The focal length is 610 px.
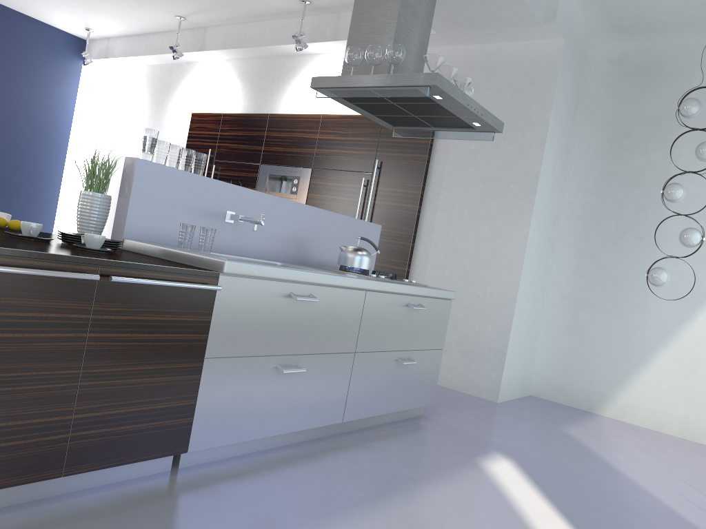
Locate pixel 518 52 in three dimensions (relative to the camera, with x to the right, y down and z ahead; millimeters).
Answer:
(1486, -1914, 5502)

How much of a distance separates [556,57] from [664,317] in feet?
8.10

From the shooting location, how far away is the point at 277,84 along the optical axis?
7192 mm

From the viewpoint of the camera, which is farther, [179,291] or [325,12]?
[325,12]

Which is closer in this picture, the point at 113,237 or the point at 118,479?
the point at 118,479

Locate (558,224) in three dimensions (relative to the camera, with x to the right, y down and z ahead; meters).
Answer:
(1.98, -0.38, 5.89)

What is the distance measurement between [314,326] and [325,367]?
0.87 feet

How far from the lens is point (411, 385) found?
4.02m

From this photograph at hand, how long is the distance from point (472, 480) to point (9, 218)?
6.18 metres

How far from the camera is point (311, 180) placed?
6668 mm

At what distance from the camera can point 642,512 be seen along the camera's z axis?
3107 mm

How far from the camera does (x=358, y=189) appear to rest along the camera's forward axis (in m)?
6.30

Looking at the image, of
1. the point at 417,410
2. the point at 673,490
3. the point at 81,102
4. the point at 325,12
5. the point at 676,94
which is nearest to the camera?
the point at 673,490

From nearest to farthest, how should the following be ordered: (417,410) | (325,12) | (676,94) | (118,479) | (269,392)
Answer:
(118,479)
(269,392)
(417,410)
(676,94)
(325,12)

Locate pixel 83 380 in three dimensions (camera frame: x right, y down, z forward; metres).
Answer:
(-0.93, 0.40, 2.10)

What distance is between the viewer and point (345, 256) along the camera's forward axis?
12.6ft

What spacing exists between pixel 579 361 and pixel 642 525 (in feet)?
9.71

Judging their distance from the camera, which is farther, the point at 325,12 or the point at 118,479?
the point at 325,12

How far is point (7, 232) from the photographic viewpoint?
2371 mm

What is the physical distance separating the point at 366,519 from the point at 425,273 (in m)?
3.58

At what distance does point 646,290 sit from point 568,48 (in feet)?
7.42

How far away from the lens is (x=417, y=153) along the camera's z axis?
19.5 feet

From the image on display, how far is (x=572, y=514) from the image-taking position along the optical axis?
2.91m
